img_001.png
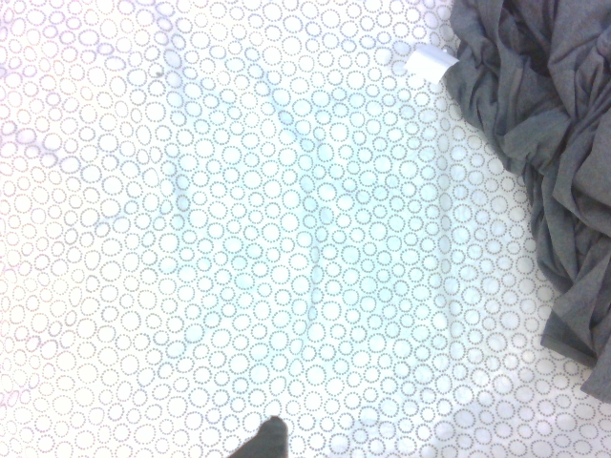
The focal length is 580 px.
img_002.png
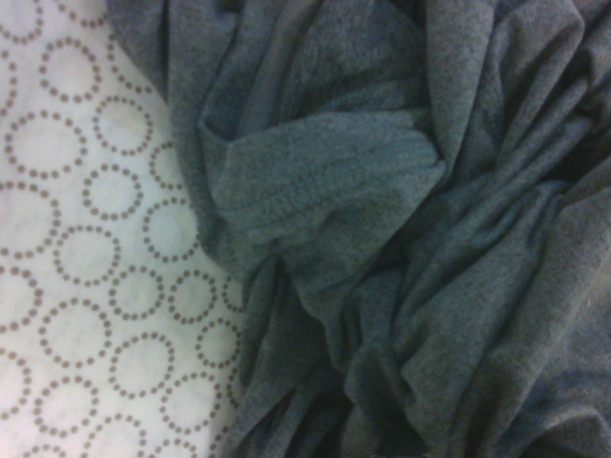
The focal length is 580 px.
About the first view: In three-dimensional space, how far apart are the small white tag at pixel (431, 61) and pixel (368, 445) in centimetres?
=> Somewhere around 33.5 cm.
